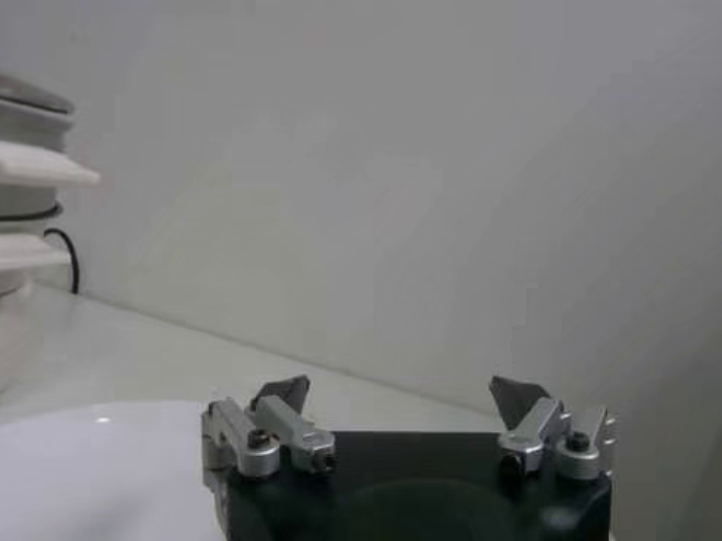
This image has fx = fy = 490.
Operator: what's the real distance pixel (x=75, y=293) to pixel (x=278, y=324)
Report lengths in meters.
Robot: approx. 0.280 m
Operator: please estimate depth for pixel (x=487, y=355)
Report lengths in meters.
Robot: approx. 0.584 m
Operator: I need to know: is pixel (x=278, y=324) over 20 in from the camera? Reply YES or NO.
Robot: YES
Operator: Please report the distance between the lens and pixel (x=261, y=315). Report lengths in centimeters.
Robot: approx. 62.0 cm
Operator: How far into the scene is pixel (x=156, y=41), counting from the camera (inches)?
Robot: approx. 24.0 in
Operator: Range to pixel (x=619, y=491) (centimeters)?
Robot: approx. 58.7 cm
